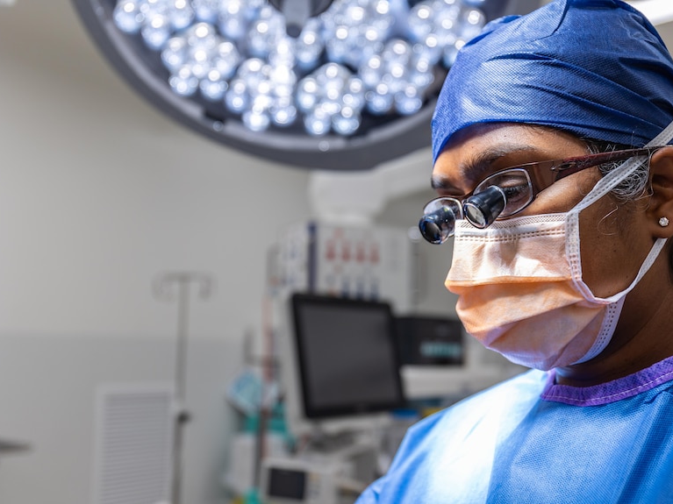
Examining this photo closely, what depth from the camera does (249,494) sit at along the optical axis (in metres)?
2.82

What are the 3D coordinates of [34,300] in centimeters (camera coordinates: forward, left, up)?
(364, 162, -26)

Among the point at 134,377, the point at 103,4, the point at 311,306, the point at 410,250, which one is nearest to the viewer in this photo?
the point at 103,4

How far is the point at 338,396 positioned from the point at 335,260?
0.91 m

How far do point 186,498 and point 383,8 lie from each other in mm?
3865

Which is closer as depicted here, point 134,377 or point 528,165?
point 528,165

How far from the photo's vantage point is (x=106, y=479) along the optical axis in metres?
3.79

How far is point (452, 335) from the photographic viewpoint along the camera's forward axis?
2.95 m

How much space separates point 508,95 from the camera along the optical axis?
2.45 ft

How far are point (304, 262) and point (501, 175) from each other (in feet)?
7.07

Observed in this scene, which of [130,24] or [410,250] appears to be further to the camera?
[410,250]

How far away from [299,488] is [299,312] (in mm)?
530

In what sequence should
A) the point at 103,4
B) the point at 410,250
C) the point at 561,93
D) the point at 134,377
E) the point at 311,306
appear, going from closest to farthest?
the point at 561,93, the point at 103,4, the point at 311,306, the point at 410,250, the point at 134,377

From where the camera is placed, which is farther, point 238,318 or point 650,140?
point 238,318

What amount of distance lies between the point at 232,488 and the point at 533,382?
3.63 metres

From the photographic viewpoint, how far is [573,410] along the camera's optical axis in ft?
2.62

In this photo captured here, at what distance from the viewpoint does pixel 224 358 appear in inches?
176

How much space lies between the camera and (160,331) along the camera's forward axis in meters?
4.17

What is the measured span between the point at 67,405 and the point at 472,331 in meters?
3.46

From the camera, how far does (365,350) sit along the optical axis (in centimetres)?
221

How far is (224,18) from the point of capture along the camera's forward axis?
3.42 ft

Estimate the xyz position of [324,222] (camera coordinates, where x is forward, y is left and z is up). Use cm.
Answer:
(310, 6, 14)

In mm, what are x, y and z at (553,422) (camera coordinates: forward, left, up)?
(807, -262, -206)
